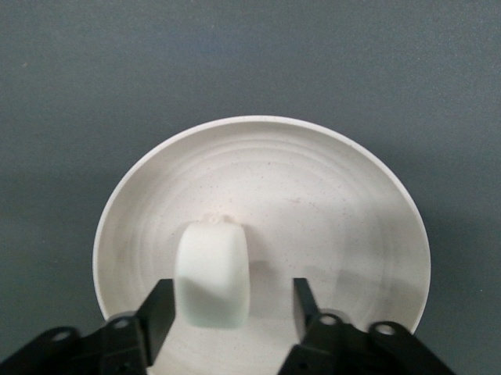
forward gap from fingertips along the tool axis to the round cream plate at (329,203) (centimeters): 2.8
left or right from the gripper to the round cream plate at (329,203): right
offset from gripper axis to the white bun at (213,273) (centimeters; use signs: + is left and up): [0.9, 2.2]
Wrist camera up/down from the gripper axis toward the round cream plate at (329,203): up
